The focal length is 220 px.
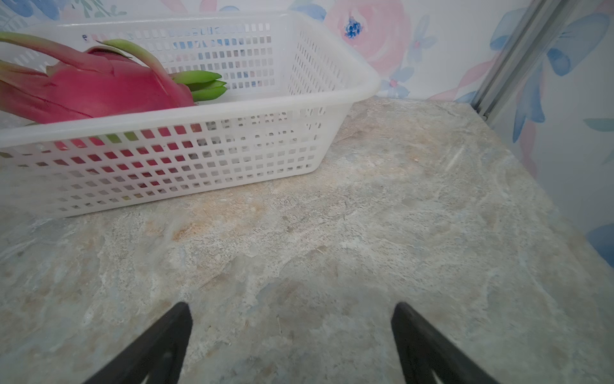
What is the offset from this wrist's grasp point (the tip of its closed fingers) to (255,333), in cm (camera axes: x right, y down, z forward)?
(-2.9, 4.6, 6.3)

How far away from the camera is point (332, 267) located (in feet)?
0.62

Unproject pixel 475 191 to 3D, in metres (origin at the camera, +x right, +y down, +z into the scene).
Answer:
(0.215, 0.000, 0.253)

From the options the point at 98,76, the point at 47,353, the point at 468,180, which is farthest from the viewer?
the point at 468,180

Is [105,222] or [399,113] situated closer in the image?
[105,222]

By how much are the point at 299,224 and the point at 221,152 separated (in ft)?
0.32

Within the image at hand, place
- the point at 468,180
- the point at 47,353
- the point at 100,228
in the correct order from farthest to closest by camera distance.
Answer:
the point at 468,180 → the point at 100,228 → the point at 47,353

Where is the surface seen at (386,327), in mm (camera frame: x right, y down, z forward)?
(70, 95, 161)

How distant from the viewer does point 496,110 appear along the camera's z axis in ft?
1.16

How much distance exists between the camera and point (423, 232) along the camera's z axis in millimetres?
215

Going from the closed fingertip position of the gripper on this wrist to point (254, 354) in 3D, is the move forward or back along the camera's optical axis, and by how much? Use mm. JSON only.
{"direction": "forward", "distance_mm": 54}

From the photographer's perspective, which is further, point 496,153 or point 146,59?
point 496,153

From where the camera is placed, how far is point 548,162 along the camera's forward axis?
0.28 m

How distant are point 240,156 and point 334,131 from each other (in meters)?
0.09

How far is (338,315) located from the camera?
6.52 inches

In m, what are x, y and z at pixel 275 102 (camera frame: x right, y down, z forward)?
(-0.013, -0.058, 0.150)

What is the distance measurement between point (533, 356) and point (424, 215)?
0.12 m

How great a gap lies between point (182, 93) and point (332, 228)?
0.20m

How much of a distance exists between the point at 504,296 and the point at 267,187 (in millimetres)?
233

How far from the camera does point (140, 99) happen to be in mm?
185

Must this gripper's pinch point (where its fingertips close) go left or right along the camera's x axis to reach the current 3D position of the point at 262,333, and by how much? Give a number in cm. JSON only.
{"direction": "left", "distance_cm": 2.3}

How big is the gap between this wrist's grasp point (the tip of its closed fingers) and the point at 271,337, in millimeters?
79

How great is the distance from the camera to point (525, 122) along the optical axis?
309mm

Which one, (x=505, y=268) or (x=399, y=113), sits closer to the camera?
(x=505, y=268)

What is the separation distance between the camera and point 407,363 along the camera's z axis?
8.6 centimetres

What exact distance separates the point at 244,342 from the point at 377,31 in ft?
1.41

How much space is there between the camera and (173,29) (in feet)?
0.99
